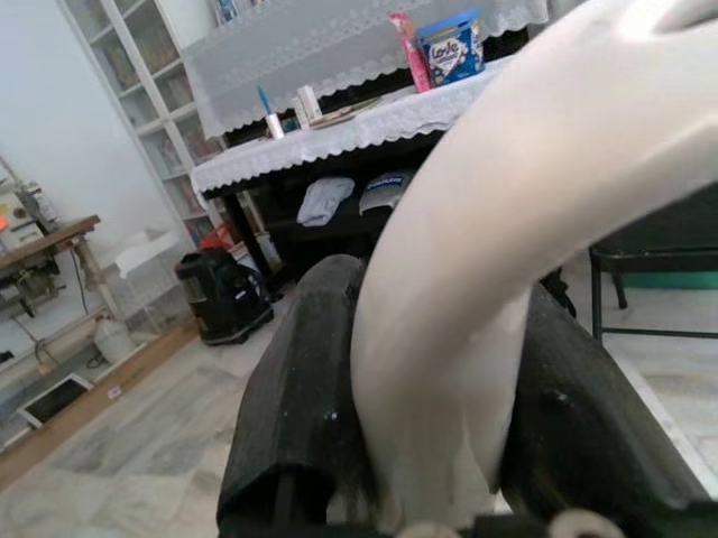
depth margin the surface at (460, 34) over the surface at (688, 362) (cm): 17.5
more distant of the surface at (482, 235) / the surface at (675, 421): surface at (675, 421)
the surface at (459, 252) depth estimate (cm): 6.1
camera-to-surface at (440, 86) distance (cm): 127.7
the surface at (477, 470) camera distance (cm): 6.2
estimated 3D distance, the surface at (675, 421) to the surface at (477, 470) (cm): 108.9
